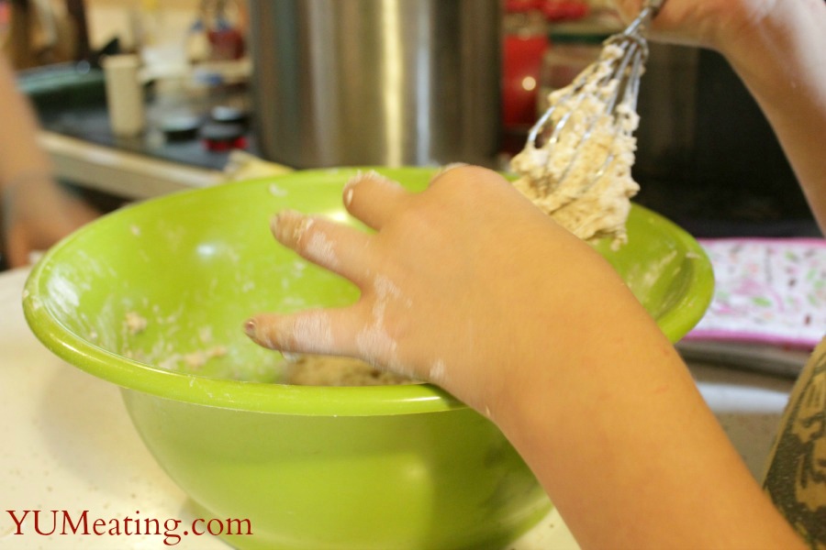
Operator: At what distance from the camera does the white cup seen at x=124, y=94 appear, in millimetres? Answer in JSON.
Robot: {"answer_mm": 1366}
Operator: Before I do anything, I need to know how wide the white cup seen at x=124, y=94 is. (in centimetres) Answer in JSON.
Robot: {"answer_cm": 4.2}
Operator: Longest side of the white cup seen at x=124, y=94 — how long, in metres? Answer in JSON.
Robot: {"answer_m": 0.095}
